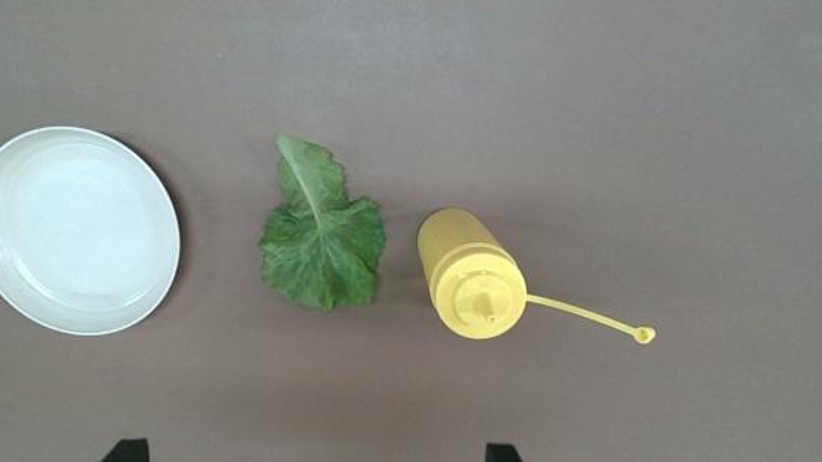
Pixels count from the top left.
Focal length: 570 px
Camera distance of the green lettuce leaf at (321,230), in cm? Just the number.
52.6

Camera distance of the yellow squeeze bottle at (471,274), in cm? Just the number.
37.5

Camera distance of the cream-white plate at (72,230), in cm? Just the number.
54.7

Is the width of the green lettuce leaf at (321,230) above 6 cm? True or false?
true

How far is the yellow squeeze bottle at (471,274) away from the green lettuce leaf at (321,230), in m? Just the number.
0.190

